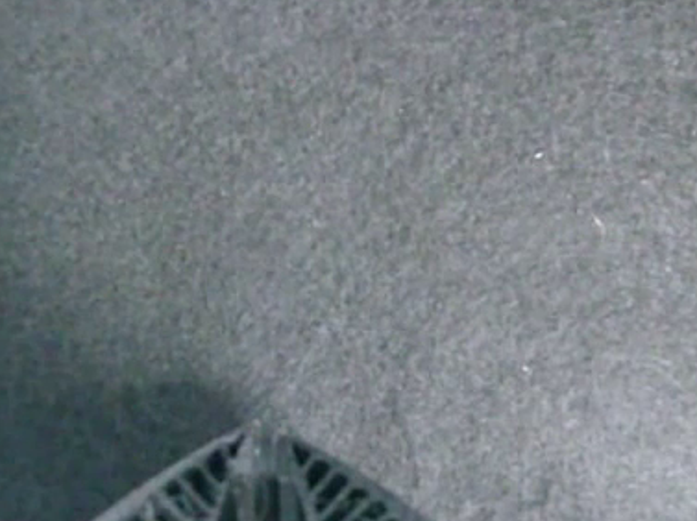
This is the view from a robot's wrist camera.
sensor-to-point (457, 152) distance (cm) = 15
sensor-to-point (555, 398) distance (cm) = 14
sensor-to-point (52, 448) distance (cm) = 14
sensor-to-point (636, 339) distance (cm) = 15
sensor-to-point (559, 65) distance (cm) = 15
